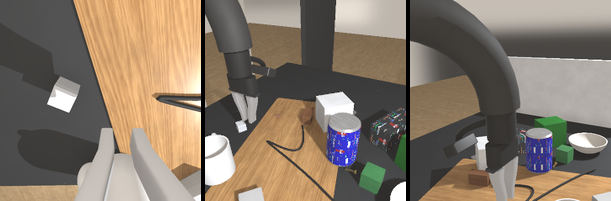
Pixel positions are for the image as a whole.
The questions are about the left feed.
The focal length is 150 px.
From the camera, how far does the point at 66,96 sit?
0.15 m

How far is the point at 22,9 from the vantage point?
13.1 cm

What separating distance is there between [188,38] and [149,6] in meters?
0.05

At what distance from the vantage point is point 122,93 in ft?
0.56

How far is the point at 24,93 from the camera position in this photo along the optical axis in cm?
17.3

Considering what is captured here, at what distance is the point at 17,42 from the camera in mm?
145

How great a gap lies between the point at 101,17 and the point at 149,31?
4.6cm

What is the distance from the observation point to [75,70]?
15.9 cm

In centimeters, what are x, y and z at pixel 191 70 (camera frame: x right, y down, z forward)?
(9.6, -3.2, 15.5)

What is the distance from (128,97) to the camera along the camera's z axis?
17.2cm

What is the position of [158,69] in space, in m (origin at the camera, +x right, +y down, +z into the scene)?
(0.061, -0.033, 0.155)

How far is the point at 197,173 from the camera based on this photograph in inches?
9.36

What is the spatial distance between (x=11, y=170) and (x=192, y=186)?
29.3 cm

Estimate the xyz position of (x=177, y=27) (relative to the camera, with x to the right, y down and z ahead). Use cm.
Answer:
(7.1, -6.7, 13.5)

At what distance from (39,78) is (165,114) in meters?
0.16

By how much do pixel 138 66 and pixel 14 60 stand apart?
0.13 metres

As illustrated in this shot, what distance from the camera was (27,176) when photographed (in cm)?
25.2
